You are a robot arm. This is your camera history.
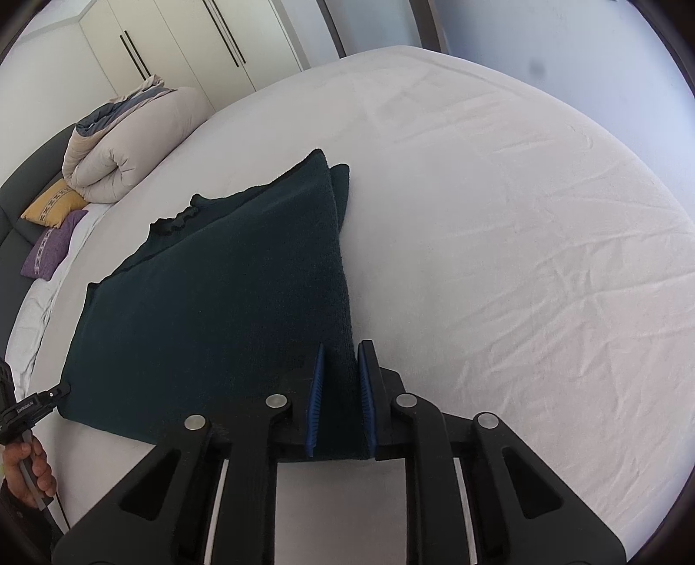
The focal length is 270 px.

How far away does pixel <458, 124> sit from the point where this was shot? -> 10.1 inches
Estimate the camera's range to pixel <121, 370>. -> 7.4 inches
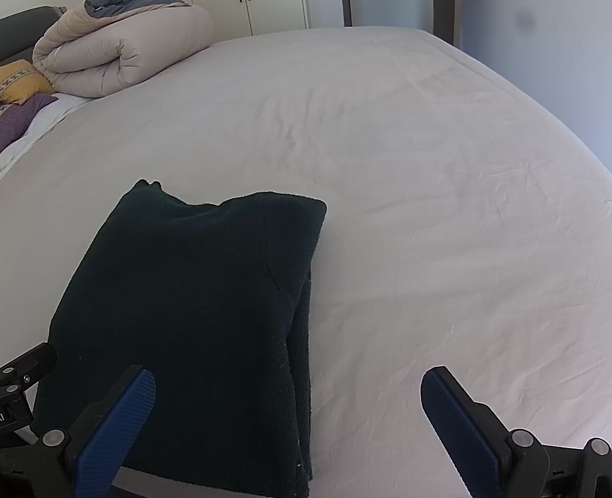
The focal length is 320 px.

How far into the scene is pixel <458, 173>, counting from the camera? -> 14.5 inches
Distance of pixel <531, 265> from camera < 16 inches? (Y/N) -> Y
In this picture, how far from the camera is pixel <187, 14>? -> 42.5 inches
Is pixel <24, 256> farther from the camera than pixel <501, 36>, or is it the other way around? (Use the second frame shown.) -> Pixel <501, 36>
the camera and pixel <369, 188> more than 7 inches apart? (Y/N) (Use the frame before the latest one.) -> Y
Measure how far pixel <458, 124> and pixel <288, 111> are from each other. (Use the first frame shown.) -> 18.2 inches
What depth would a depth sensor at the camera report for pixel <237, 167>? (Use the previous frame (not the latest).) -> 15.9 inches
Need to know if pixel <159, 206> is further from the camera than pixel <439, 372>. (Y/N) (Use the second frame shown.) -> Y
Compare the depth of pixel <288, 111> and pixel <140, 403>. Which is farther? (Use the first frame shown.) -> Pixel <288, 111>
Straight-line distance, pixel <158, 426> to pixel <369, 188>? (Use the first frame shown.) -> 10.6 inches
